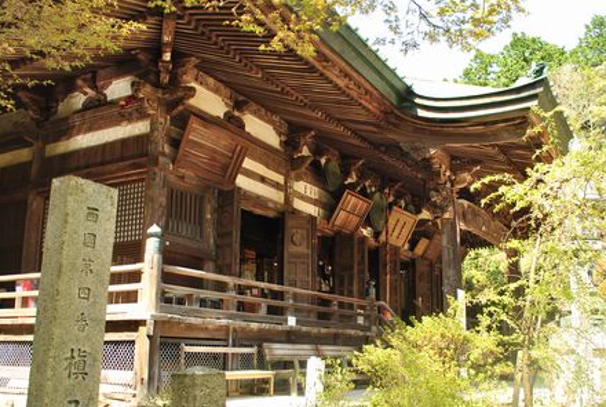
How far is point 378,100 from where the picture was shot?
10.0 meters

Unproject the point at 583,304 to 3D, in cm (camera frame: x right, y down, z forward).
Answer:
(310, 111, 635)

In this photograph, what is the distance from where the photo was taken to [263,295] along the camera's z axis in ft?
41.2

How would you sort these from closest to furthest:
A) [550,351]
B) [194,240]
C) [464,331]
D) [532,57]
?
[550,351] < [464,331] < [194,240] < [532,57]

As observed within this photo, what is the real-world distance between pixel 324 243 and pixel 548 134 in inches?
294

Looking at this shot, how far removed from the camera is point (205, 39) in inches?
329

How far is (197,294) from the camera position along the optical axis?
8060mm

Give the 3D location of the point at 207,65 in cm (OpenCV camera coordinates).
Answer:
(-151, -218, 951)

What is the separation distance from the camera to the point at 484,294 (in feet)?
21.3

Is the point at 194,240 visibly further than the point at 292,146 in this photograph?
No

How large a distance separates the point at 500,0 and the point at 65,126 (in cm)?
780

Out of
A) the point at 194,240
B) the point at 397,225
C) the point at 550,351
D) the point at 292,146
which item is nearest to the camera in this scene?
the point at 550,351

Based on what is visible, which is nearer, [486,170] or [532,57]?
[486,170]

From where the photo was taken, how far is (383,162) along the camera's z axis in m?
13.3

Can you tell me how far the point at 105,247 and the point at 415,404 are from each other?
288 centimetres

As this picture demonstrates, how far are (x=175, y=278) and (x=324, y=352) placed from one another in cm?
291

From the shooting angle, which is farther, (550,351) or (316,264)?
(316,264)

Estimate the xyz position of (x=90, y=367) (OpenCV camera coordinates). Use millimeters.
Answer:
(-1570, 1212, 4357)

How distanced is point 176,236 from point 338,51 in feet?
12.4

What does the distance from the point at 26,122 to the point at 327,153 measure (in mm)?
5760

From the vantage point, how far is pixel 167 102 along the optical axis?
30.3 ft

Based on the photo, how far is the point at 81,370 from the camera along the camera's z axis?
4.30m

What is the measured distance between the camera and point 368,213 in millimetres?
13930
